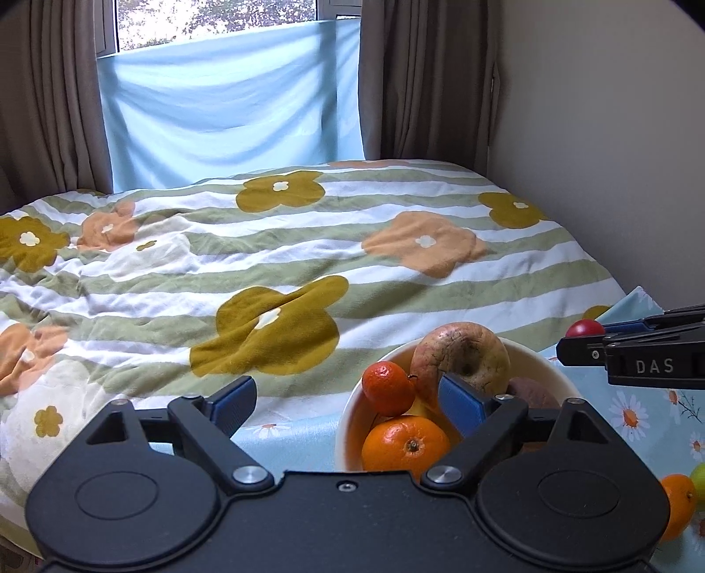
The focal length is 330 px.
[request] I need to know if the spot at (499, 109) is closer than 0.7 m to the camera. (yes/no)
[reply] no
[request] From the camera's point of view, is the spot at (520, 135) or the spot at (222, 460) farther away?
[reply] The spot at (520, 135) is the farther one.
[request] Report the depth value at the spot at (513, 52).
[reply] Looks like 0.847 m.
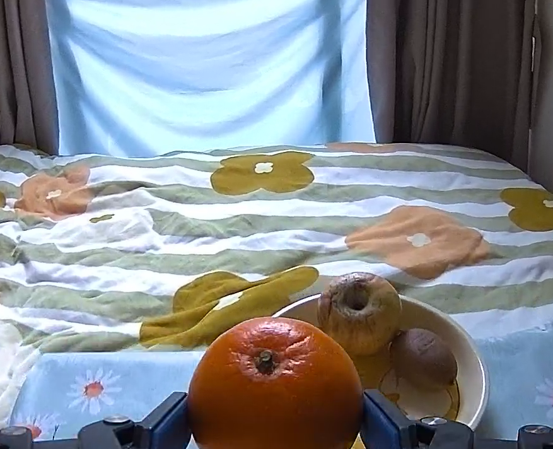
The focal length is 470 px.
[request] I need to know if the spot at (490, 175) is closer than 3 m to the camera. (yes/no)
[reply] yes
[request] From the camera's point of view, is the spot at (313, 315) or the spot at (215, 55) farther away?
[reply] The spot at (215, 55) is the farther one.
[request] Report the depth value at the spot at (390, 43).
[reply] Looks like 1.389 m.
